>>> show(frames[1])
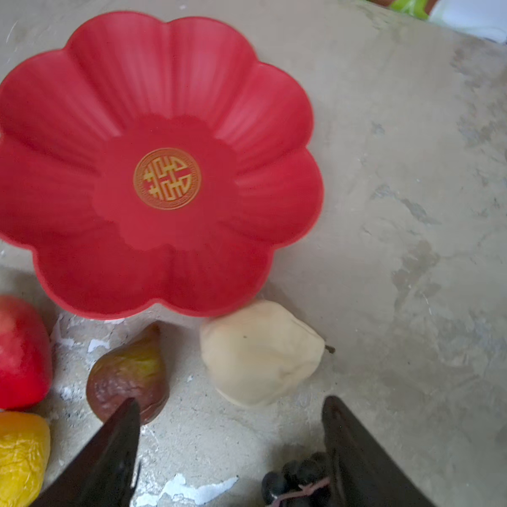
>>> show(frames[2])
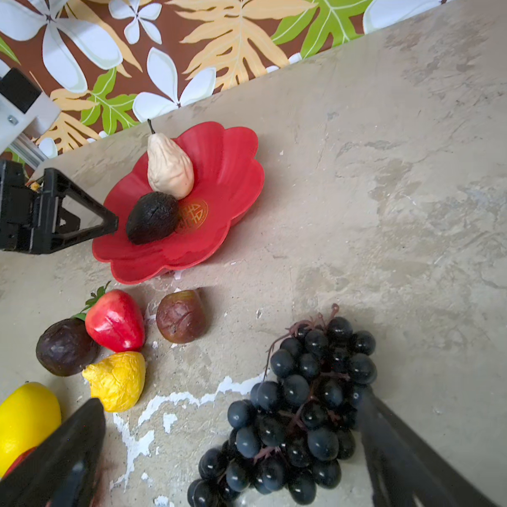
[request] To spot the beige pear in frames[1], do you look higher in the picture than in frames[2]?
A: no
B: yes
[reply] A
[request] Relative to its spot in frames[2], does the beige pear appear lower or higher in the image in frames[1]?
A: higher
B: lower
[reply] B
